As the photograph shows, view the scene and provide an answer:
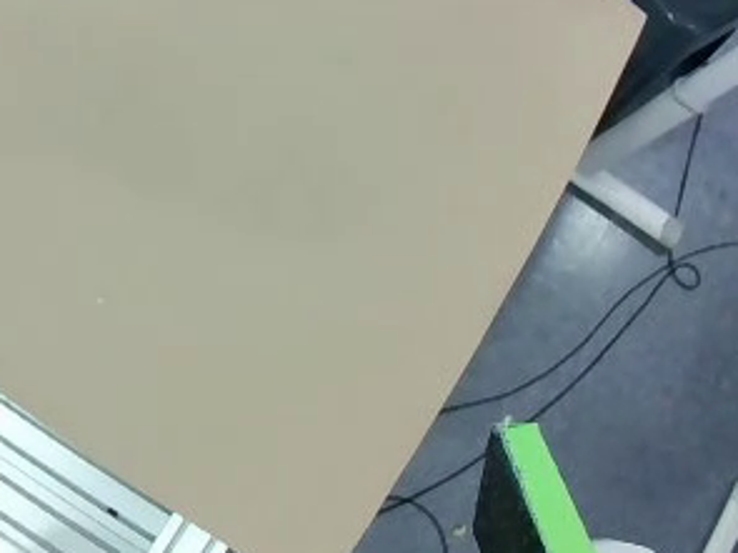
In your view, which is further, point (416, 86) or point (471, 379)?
point (471, 379)

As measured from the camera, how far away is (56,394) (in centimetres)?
66.3

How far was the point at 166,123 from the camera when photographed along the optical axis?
710 millimetres

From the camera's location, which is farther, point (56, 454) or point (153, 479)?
point (56, 454)

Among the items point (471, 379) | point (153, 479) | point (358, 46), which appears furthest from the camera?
point (471, 379)

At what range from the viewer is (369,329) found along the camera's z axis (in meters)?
0.722

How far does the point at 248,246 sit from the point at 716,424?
137.0 centimetres

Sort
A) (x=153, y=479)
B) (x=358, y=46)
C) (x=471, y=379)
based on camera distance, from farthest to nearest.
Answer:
(x=471, y=379) > (x=358, y=46) > (x=153, y=479)

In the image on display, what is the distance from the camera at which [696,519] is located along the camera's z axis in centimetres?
172.9

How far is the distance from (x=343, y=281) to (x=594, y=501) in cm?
115.3

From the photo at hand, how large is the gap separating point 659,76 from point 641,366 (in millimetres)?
562

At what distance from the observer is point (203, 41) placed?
72.6cm

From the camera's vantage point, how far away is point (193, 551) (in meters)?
0.801

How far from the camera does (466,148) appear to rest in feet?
2.498

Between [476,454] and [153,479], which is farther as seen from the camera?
[476,454]

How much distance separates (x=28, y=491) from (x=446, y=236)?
43.7cm

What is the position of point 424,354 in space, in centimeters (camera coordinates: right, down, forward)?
(4.5, 6.2, 72.9)

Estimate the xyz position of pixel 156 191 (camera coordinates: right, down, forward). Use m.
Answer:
(-0.167, -0.067, 0.701)

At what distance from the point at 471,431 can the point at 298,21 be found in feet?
3.580

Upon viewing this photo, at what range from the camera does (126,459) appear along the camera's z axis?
668 mm

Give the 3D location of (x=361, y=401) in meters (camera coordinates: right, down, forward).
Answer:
(-0.004, 0.098, 0.713)

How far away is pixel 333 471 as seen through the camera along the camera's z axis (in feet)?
2.300

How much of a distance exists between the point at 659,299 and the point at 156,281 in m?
1.314
